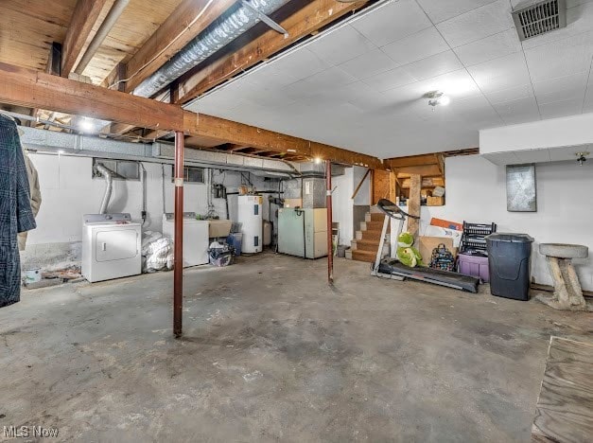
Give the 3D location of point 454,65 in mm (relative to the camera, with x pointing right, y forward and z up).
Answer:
(1153, 2018, 1135)

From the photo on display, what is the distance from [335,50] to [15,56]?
2605 mm

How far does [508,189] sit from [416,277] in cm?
212

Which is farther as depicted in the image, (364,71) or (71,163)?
(71,163)

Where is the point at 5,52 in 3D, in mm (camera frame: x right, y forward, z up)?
(-2309, 2191, 1338)

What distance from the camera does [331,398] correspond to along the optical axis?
1.86 metres

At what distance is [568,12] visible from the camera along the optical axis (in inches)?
57.8

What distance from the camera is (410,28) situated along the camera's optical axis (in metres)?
1.58

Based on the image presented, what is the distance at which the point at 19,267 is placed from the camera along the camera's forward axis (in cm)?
167

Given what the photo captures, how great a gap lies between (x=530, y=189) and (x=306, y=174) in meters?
4.23

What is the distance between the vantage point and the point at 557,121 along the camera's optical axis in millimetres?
3199

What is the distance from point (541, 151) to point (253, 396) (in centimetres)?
430

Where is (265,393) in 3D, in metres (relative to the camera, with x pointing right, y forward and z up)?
(-0.22, 1.92, -1.19)

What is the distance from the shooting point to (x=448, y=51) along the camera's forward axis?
71.9 inches

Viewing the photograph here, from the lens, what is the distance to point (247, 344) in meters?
2.58

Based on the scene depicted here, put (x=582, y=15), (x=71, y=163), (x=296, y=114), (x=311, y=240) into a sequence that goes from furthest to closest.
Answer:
(x=311, y=240)
(x=71, y=163)
(x=296, y=114)
(x=582, y=15)

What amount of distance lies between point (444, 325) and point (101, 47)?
4048 millimetres

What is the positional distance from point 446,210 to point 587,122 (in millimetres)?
2607

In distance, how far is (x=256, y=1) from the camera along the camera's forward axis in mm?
1333

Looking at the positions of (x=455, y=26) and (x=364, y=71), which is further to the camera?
(x=364, y=71)

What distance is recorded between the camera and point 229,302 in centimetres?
367

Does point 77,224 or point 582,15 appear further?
point 77,224

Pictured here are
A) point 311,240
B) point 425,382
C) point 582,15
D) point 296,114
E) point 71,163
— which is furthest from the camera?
point 311,240
